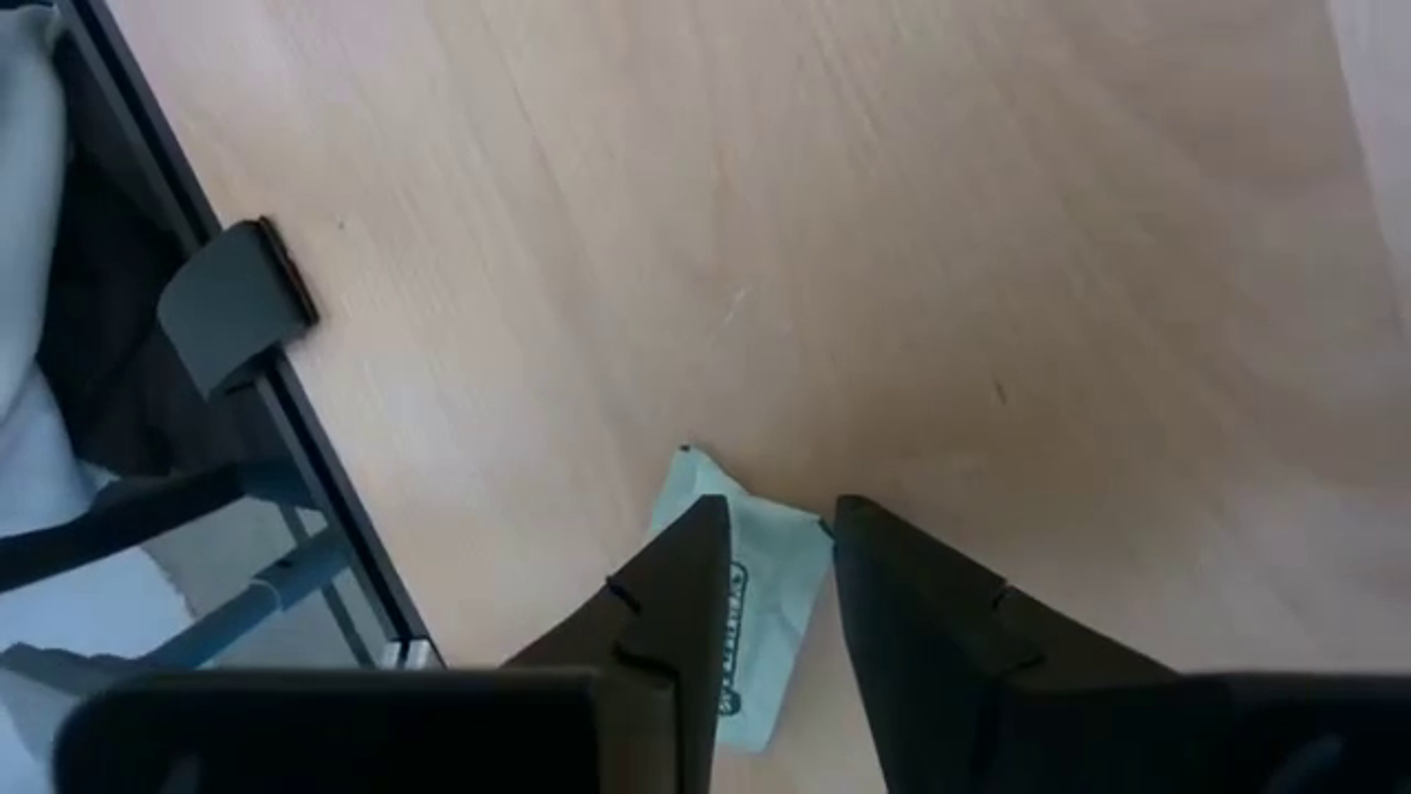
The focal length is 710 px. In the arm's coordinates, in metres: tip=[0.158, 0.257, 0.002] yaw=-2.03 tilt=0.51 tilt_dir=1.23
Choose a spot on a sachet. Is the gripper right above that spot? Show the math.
Sachet: at (750, 550)
Where the gripper would land: (783, 518)
Error right in the image ≈ -0.005 m
Error up in the image ≈ -0.007 m
Image right, in the arm's axes = (cos(yaw), sin(yaw)) = (cos(-2.03), sin(-2.03)) = (-0.443, -0.896)
Image up, in the arm's axes = (-sin(yaw), cos(yaw)) = (0.896, -0.443)
Move = error right · image right + error up · image up = -0.005 · (-0.443, -0.896) + (-0.007) · (0.896, -0.443) = (-0.004, 0.008) m
Goal = tip + move = (0.158, 0.257) + (-0.004, 0.008) = (0.154, 0.265) m
Distance to move = √((-0.004)² + 0.008²) = 0.009 m
Lined up (within 0.02 m)? 0.009 < 0.02, so yes
